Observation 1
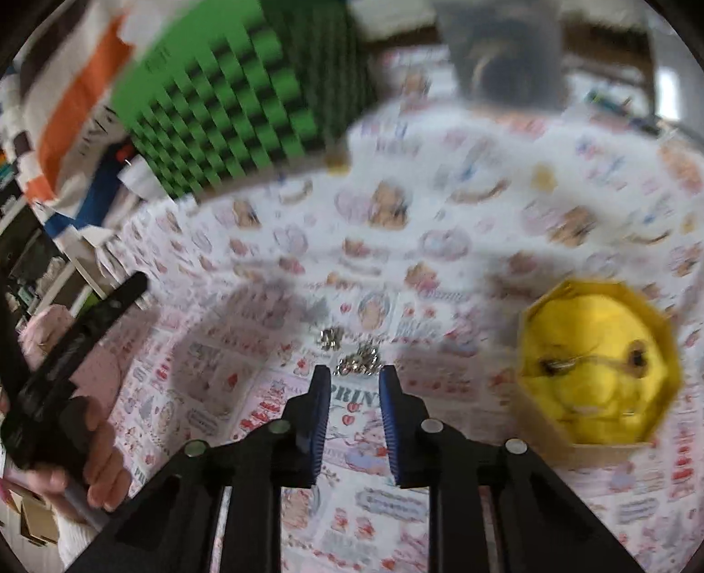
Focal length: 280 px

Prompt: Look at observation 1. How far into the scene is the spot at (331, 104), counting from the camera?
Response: About 14.6 cm.

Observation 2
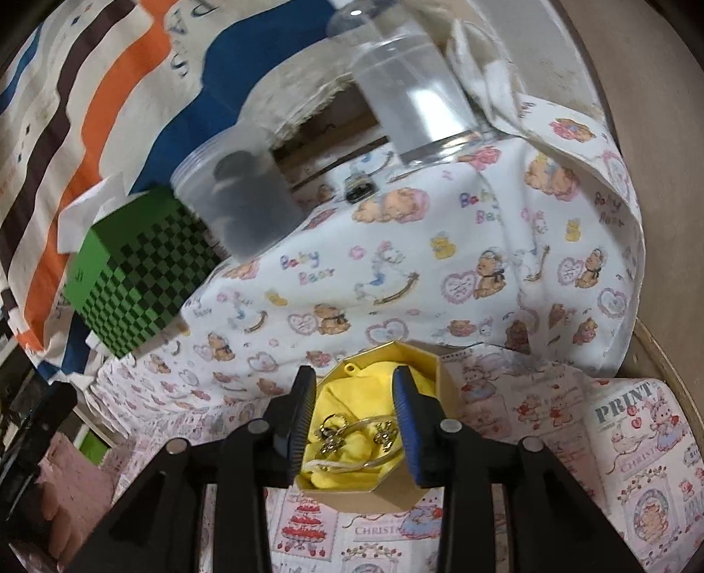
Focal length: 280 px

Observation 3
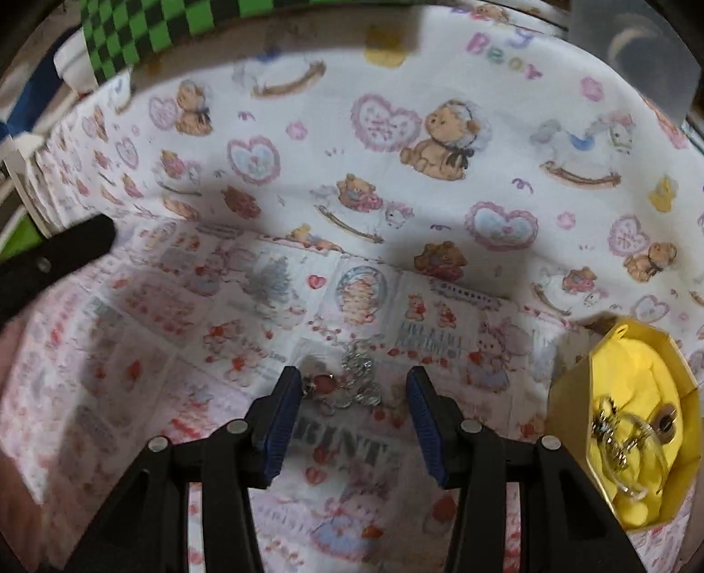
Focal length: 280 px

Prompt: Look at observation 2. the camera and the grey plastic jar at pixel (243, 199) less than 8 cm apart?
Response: no

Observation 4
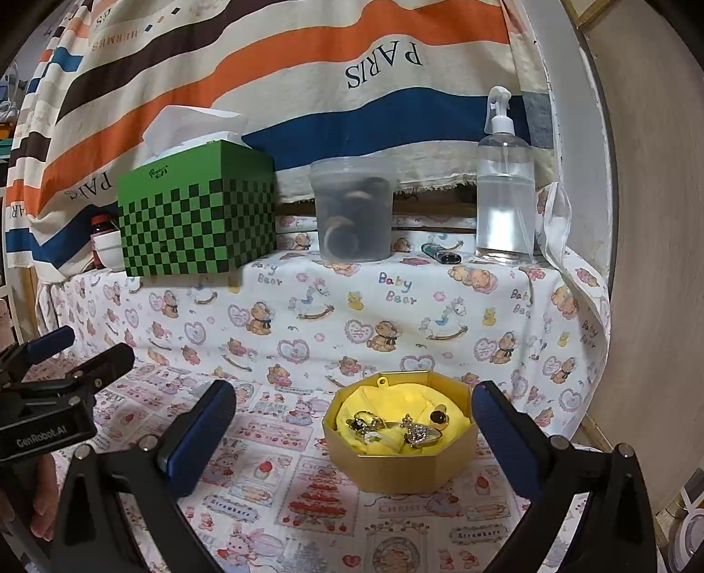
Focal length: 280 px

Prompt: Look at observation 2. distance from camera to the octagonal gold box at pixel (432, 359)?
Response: Roughly 16.8 cm from the viewpoint.

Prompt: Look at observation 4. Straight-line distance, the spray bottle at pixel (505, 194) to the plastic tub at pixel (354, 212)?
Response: Straight line: 16.8 cm.

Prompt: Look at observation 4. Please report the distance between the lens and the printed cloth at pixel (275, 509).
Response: Estimated at 14.4 cm.

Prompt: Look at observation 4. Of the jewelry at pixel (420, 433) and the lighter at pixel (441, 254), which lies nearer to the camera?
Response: Should be the jewelry.

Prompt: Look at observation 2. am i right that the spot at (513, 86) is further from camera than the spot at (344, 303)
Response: no

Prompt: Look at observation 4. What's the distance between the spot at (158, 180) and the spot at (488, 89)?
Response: I get 39.6 cm.

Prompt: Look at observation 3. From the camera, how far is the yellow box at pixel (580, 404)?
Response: The camera is 8.3 cm from the yellow box at pixel (580, 404).

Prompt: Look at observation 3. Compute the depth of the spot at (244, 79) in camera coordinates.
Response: Looks like 9.5 cm.

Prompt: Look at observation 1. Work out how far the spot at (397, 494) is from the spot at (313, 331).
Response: Somewhere around 15.3 cm.

